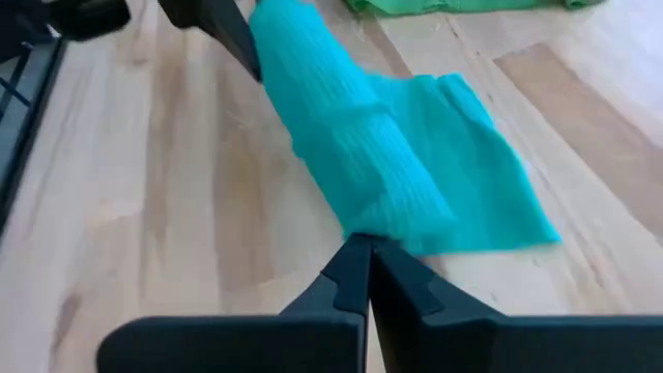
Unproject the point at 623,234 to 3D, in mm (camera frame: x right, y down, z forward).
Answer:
(111, 18, 129)

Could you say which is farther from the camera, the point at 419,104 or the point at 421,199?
the point at 419,104

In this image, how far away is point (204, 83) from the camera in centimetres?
24.5

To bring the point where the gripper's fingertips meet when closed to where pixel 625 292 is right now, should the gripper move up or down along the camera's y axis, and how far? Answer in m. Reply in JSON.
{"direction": "down", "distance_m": 0.019}

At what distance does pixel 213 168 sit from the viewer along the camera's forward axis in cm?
19.8

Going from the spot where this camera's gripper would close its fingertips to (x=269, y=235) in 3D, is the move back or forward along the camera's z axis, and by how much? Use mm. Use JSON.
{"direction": "forward", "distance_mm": 56}

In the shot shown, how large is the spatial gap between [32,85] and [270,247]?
309 millimetres

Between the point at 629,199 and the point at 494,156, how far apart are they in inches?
2.11

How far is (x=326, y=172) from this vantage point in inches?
4.87

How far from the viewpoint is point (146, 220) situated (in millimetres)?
189

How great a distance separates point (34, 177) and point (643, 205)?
35.0cm

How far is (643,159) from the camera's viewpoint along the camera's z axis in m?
0.142

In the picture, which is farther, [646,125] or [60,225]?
[60,225]

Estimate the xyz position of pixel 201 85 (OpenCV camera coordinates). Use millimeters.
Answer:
(-100, -74, 244)

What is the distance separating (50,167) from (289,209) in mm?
192

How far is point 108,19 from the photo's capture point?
0.595ft

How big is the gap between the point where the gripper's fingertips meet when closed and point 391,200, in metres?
0.016

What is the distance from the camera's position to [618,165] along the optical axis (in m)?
0.143

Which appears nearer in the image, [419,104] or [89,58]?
[419,104]

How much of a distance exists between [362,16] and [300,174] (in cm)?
13.8

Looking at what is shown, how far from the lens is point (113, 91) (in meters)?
0.268

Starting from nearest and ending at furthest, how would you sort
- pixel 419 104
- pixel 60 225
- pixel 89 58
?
pixel 419 104 → pixel 60 225 → pixel 89 58

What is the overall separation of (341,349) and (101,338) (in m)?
0.174

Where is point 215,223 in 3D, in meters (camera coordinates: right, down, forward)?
(-0.064, 0.019, 0.177)

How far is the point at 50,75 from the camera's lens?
0.306 metres

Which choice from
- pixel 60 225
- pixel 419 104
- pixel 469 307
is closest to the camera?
pixel 469 307

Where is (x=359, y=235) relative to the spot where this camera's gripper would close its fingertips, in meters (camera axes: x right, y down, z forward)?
(-0.004, -0.004, -0.005)
